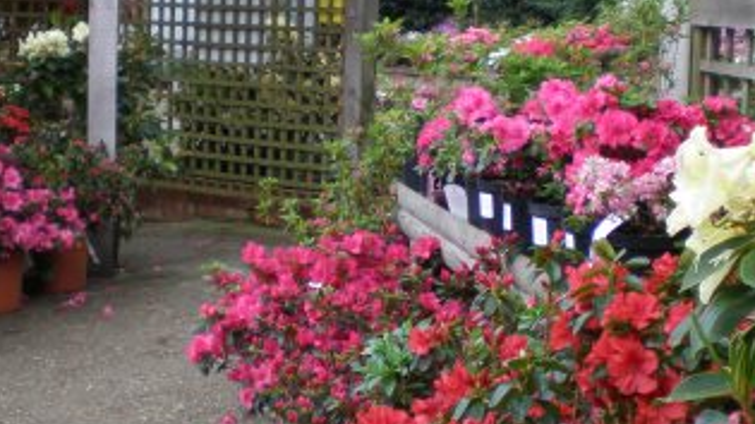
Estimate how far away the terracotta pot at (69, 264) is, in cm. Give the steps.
Edges: (66, 245), (66, 297)
Real span ≈ 24.6 cm
Apparent span = 297 - 245 = 52 px
Focal length ≈ 1570 px
Distance from the camera = focal length * real span / apparent span = 1570 * 24.6 / 52 = 742.7 cm
